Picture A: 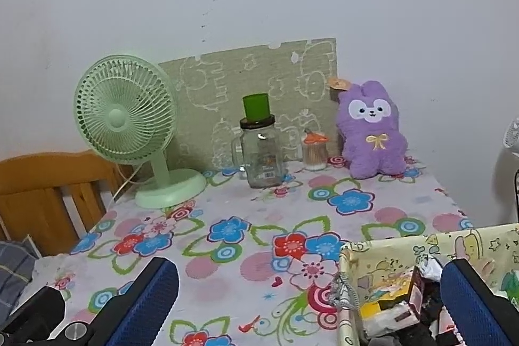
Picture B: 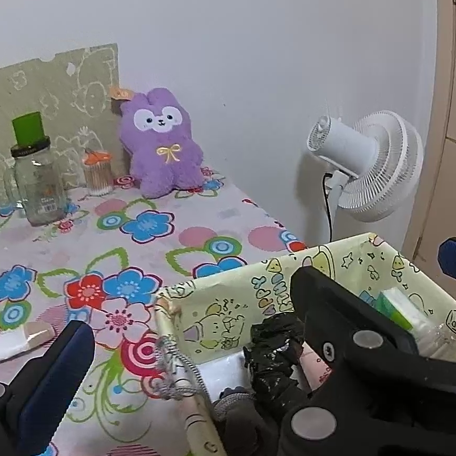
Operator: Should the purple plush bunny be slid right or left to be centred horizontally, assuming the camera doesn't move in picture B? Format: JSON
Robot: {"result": "right"}
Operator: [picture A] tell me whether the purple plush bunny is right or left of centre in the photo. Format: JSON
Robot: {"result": "right"}
